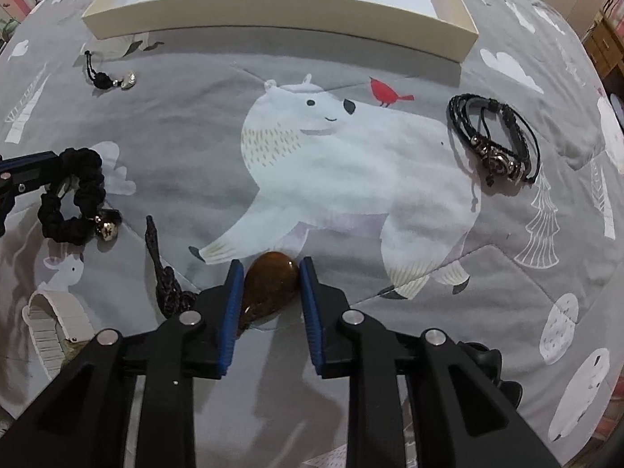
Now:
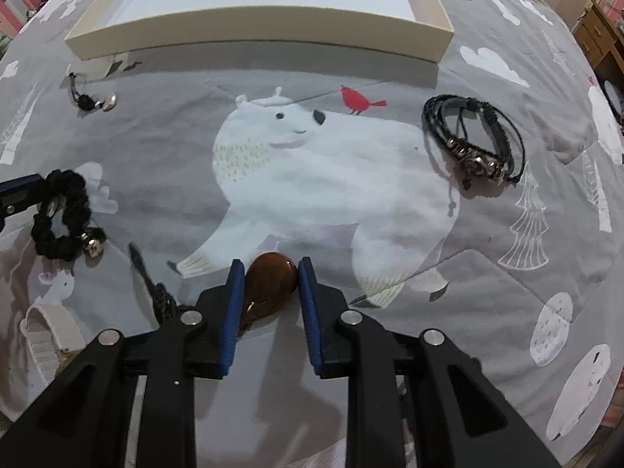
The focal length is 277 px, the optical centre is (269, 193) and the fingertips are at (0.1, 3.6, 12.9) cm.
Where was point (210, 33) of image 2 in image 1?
[237, 17]
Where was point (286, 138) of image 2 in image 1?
[316, 125]
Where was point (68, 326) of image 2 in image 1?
[75, 314]
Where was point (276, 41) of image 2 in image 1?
[302, 29]
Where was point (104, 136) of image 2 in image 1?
[122, 115]
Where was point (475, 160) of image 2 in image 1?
[497, 158]
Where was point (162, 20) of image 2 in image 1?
[184, 1]
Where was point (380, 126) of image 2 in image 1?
[407, 119]
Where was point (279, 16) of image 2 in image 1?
[310, 4]
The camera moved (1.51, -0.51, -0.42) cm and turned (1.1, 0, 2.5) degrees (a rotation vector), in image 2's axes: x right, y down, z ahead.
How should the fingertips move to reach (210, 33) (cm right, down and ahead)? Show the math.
In image 1: (237, 17)
Lens distortion: too large to triangulate
Estimated depth ≈ 17.9 cm
Right of the camera ≈ -4.4 cm
Down from the camera ≈ -12.0 cm
Offset = (right, down, depth) − fingertips = (-4.4, -12.0, 17.9) − (0.1, 3.6, 12.9) = (-4.5, -15.6, 5.0) cm
Would closing now pinch that exact spot? no
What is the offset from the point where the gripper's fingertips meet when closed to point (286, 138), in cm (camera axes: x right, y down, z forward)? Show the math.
In image 1: (316, 125)
Lens distortion: small
Without the rotation = (316, 125) rotated by (-1.1, 0, -2.5) degrees = (313, 129)
Shift in x = 313 − 286 = 27 px
Pixels from centre = 313 − 269 = 44 px
Depth = (focal length × move right − pixels from centre × move ahead) ÷ shift = (277 × 1.51 − 44 × (-0.42)) ÷ 27 = (418.27 − (-18.48)) ÷ 27 = 436.75 ÷ 27 = 16.2 cm
Right of the camera = (x − centre x) × depth ÷ focal length = (286 − 269) × 16.2 ÷ 277 = 1.0 cm
Down from the camera = (y − centre y) × depth ÷ focal length = (138 − 193) × 16.2 ÷ 277 = -3.2 cm
Offset = (right, down, depth) − fingertips = (1.0, -3.2, 16.2) − (0.1, 3.6, 12.9) = (0.9, -6.8, 3.3) cm
Would closing now pinch that exact spot? no
